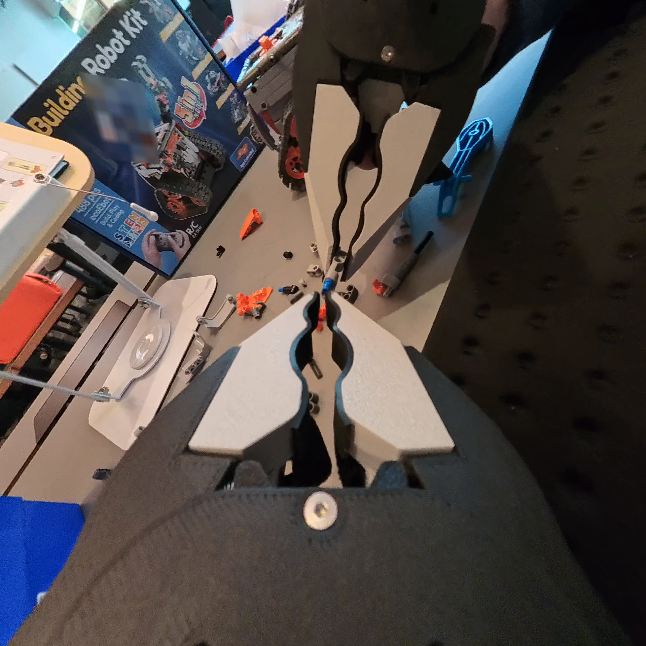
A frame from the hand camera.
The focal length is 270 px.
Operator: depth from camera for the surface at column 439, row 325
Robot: Approx. 15.8 cm.
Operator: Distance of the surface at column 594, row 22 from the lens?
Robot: Approx. 19.2 cm.
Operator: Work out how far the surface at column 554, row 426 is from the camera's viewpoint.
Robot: Approx. 11.1 cm.
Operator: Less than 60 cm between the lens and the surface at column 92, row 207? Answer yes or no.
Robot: Yes.
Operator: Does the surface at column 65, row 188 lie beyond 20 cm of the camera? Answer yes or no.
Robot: Yes.
